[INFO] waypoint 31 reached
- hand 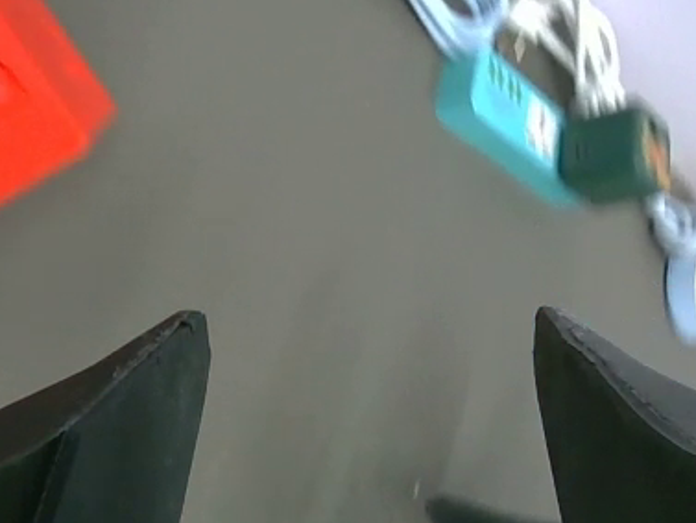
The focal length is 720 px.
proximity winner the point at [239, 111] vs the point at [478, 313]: the point at [239, 111]
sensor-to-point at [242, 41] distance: 369 millimetres
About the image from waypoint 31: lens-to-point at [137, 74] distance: 328 millimetres
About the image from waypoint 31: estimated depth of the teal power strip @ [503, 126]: 470 millimetres
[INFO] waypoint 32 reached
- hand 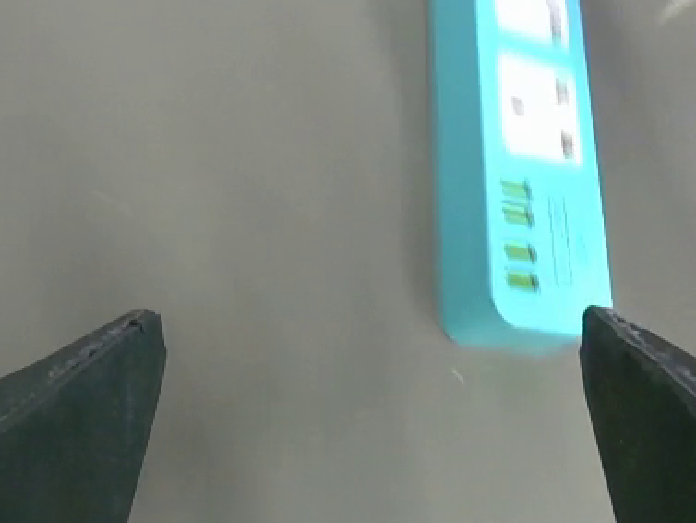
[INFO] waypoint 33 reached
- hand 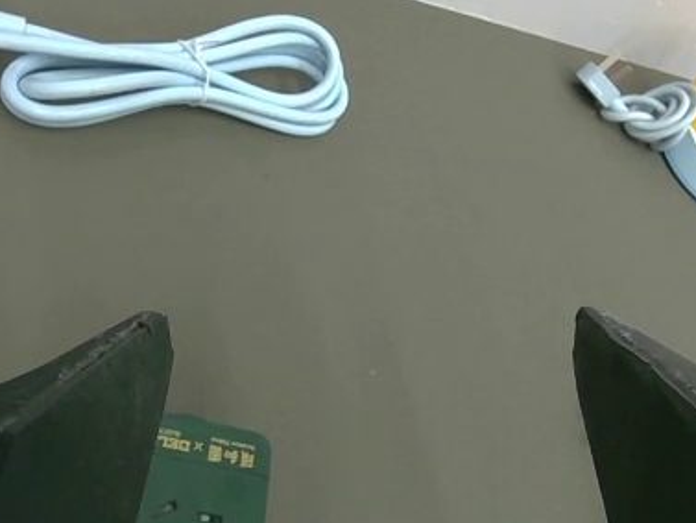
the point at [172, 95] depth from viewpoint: 333 millimetres
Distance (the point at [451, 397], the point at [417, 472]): 45 millimetres
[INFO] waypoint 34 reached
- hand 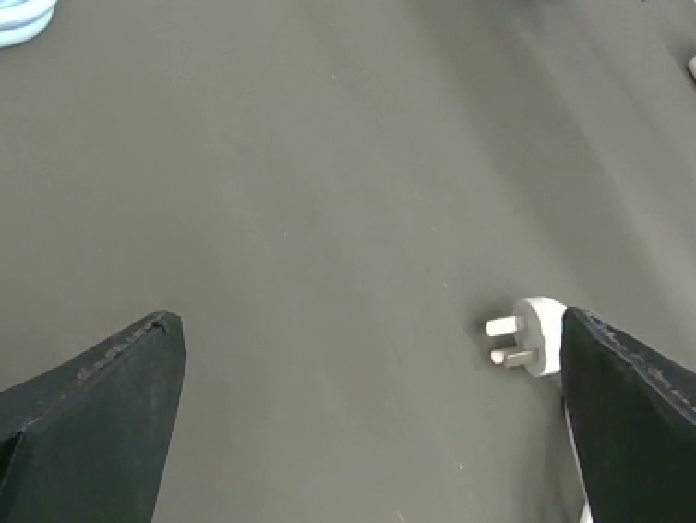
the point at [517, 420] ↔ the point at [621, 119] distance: 258 millimetres
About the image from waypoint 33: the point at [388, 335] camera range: 363 millimetres
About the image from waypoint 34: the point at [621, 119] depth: 483 millimetres
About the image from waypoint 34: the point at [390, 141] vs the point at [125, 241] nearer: the point at [125, 241]
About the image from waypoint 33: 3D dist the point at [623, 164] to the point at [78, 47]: 415 millimetres
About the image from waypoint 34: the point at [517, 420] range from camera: 321 millimetres
